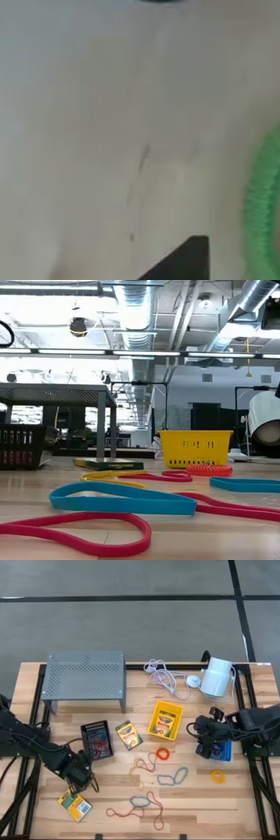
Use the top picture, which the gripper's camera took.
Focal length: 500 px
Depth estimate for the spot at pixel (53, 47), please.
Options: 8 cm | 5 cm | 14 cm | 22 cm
14 cm
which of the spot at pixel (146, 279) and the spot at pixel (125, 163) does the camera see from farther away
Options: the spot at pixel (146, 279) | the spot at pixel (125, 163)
the spot at pixel (125, 163)
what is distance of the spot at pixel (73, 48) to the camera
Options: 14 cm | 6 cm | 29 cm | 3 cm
14 cm
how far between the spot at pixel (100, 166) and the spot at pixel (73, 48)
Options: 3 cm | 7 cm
3 cm
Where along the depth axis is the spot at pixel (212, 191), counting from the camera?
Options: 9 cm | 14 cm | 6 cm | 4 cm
14 cm
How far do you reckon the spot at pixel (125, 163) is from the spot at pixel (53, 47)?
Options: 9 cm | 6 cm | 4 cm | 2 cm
4 cm
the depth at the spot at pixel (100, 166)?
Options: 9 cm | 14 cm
14 cm
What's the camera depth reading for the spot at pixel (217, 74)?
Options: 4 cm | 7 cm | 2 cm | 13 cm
13 cm
